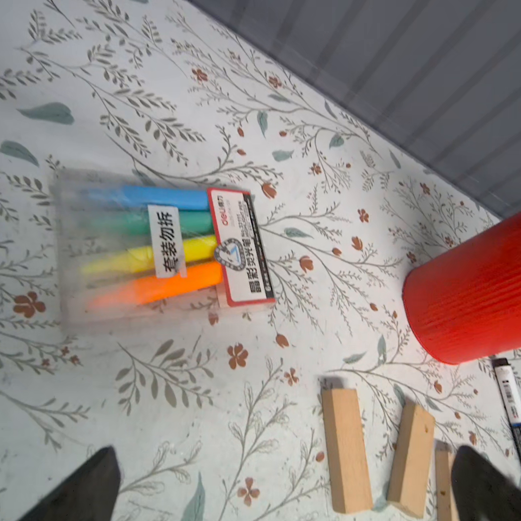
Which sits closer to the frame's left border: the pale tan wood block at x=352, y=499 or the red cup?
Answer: The pale tan wood block.
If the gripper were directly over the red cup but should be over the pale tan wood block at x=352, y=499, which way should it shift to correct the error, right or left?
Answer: Left.
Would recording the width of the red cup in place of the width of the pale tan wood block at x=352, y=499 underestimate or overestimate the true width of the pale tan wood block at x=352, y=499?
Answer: Overestimate.
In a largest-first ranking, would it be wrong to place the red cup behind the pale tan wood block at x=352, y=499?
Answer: Yes.
